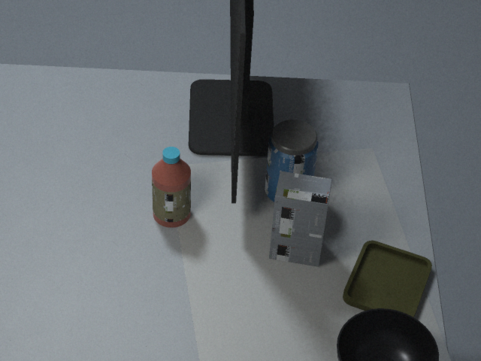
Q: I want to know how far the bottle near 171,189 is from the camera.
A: 1.75 m.
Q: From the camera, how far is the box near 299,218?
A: 1.69 m.
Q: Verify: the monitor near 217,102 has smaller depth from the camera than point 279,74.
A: Yes.
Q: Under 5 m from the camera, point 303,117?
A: Yes.
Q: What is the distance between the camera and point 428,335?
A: 1.60 m.
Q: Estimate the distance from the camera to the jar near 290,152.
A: 1.77 m.
